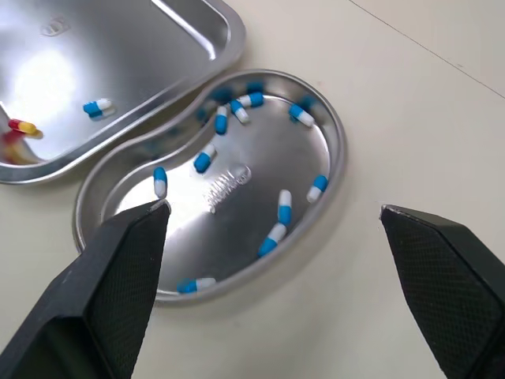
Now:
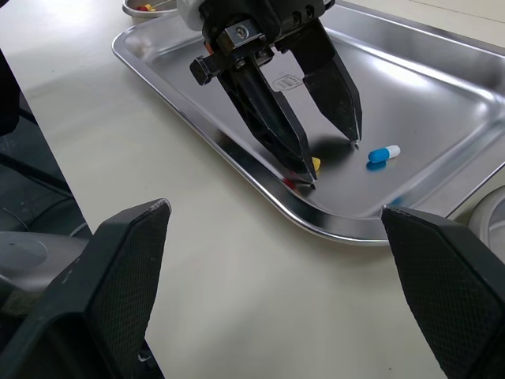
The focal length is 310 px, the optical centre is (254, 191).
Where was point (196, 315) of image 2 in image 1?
out of view
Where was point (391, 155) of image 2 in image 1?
[103, 106]
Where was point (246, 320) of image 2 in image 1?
out of view
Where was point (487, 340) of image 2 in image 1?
on the gripper
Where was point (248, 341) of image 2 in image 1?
out of view
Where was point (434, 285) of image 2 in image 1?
on the gripper
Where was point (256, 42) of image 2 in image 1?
out of view
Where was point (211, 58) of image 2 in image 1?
out of view
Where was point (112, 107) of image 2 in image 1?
out of view
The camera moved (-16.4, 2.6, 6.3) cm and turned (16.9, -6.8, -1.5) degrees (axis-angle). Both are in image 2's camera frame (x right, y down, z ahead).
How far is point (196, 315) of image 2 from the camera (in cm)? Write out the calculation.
In image 1: out of view, so can't triangulate
Depth by eye ≈ 13.7 cm
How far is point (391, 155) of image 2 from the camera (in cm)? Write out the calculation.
In image 1: (103, 106)
Lens distortion: small
Corrected for the turn = (103, 106) rotated by (-16.9, 6.8, 1.5) degrees = (152, 198)
Disparity in x = 152 - 391 = -239 px
Pixels from centre = 152 - 254 = -102 px
Depth = (focal length × move right - pixels from centre × move ahead) / disparity = (310 × (-16.4) - (-102) × 6.3) / (-239) = (-5084 - (-642.6)) / (-239) = -4441.4 / (-239) = 18.6 cm
